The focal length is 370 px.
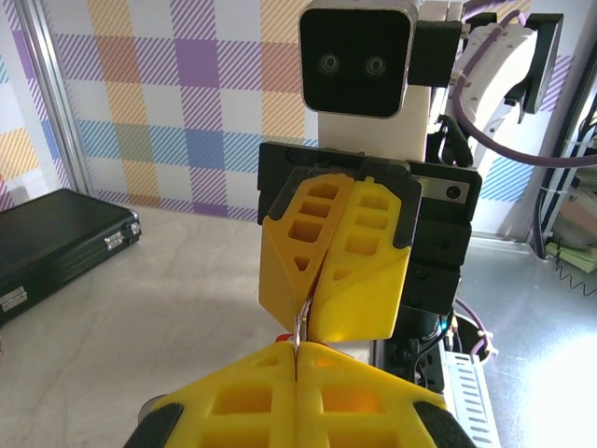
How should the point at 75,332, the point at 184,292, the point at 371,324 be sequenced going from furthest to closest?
the point at 184,292 → the point at 75,332 → the point at 371,324

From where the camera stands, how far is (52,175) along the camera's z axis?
845 mm

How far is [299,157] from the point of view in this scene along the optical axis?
0.548 feet

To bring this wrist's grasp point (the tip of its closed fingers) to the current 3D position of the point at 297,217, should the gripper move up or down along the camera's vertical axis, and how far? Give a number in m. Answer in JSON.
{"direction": "up", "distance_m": 0.038}

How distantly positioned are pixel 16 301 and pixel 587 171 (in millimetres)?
1330

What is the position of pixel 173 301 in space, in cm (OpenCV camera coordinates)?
(-18.1, 11.6, 55.4)

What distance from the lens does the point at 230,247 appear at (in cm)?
68.6

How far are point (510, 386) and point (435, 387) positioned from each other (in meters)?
0.10

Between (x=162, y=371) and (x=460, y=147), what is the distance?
16.20 inches

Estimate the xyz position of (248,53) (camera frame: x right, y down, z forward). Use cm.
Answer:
(-8.5, -32.6, 69.3)

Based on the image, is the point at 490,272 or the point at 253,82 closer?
the point at 490,272

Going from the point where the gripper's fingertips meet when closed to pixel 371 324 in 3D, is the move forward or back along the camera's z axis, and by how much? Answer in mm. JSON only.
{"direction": "forward", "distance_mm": 19}

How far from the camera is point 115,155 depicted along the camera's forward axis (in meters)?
0.87

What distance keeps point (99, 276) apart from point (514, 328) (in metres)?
0.65

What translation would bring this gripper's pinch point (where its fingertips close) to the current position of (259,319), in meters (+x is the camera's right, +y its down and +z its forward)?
(-0.049, 0.101, 0.435)

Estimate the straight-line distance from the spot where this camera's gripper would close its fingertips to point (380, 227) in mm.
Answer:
57

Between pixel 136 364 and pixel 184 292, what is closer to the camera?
pixel 136 364

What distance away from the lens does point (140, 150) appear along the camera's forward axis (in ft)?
2.78

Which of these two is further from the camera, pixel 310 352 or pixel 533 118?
pixel 533 118

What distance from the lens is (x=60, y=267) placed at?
1.806 feet

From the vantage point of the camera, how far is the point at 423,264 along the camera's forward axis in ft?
0.55

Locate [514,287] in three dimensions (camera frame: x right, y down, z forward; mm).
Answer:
(367, 104, 602)

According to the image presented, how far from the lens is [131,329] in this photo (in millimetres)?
503

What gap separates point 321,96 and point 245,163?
668 millimetres

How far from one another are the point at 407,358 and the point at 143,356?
333mm

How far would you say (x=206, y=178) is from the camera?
844 mm

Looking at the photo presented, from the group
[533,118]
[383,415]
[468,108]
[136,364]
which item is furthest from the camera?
[533,118]
